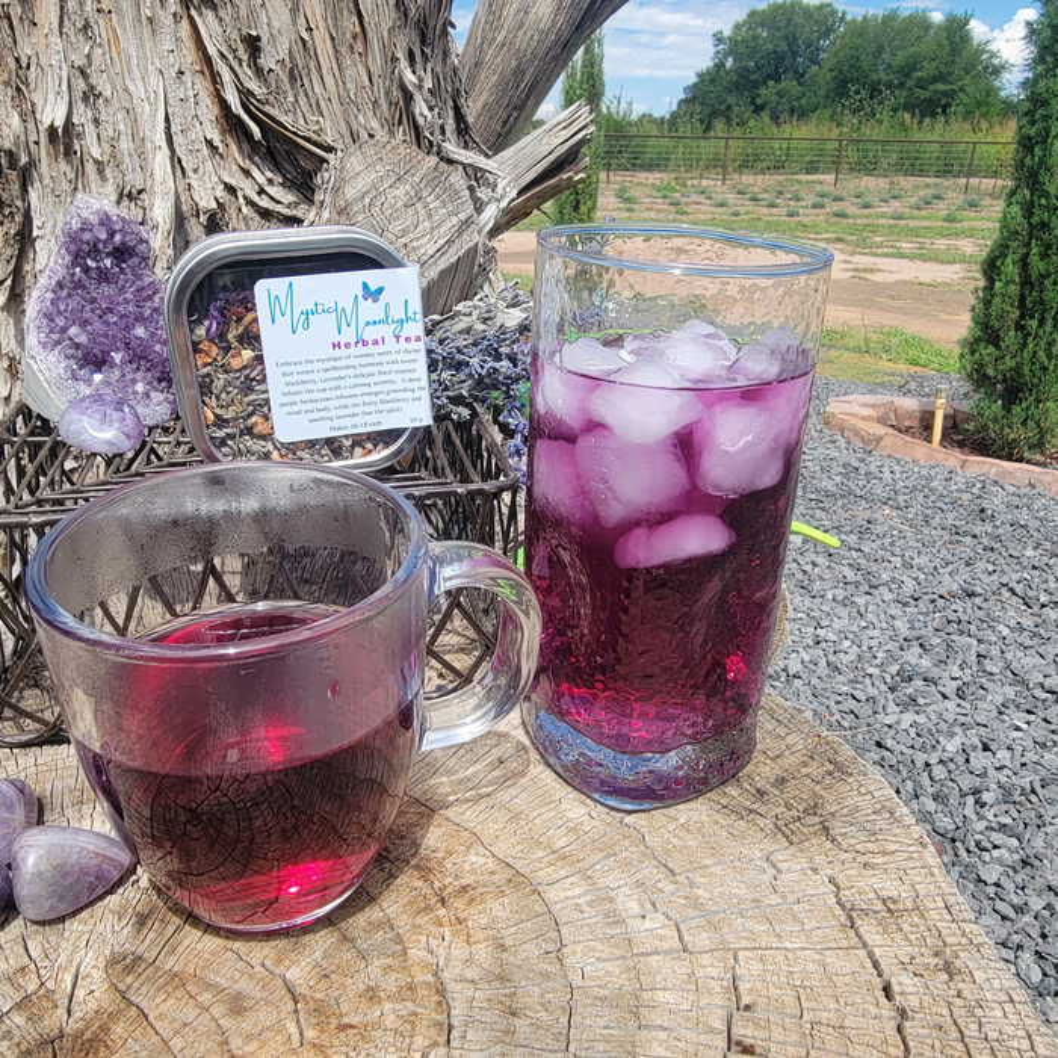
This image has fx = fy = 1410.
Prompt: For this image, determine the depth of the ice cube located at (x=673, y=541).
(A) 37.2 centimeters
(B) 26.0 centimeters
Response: (A)

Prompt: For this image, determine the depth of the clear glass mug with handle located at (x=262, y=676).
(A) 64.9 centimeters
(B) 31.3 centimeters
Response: (B)

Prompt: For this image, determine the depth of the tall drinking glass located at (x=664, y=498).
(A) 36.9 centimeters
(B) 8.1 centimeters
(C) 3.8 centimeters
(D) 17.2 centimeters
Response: (A)

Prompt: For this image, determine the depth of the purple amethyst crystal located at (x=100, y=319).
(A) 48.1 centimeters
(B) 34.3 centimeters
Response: (A)

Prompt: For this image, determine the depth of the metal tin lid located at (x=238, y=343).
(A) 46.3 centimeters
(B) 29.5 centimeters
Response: (A)

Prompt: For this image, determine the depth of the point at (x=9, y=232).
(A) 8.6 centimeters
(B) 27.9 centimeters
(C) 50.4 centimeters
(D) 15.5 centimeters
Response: (C)

